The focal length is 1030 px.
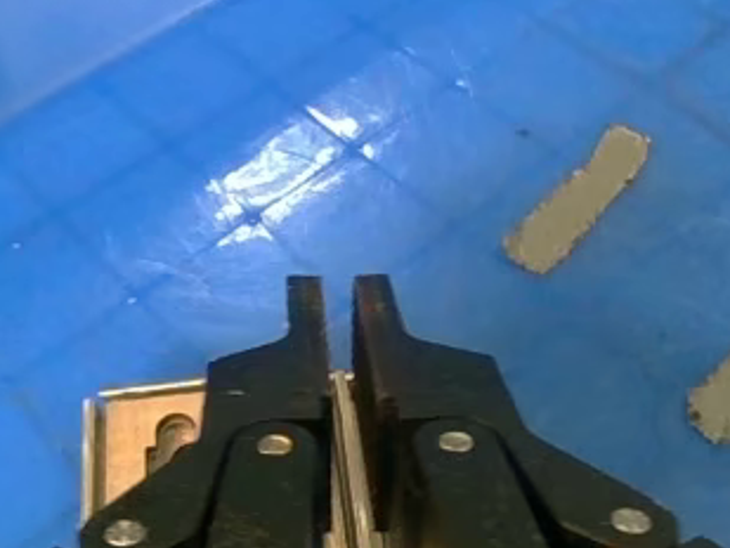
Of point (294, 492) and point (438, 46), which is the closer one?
point (294, 492)

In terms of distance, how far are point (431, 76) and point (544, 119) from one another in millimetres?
30

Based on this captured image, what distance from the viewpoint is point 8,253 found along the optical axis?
22.0 centimetres

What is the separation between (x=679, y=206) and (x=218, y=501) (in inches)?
6.01

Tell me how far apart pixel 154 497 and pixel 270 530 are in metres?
0.014

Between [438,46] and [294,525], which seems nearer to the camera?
[294,525]

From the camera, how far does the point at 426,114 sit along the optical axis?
0.246 metres

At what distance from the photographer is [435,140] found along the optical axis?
0.791 feet

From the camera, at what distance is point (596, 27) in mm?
264

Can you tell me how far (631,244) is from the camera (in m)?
0.223

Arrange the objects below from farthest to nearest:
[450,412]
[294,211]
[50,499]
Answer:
[294,211]
[50,499]
[450,412]

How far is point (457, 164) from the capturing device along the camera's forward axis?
0.236 m

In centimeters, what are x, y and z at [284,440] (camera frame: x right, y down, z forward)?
(-1.0, 2.0, 12.0)

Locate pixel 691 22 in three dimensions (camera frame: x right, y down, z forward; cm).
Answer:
(8.1, -6.3, 26.5)

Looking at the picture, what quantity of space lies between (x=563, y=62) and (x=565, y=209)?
0.047m

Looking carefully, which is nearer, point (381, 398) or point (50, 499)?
point (381, 398)

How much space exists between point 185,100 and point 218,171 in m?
0.025

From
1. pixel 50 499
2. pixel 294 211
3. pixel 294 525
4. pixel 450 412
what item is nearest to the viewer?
pixel 294 525

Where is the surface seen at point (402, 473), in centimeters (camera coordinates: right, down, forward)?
(0.4, 2.4, 12.5)

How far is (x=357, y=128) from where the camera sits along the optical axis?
0.797 ft

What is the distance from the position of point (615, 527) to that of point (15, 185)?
0.171 metres

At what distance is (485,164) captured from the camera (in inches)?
9.30

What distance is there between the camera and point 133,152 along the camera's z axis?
238mm
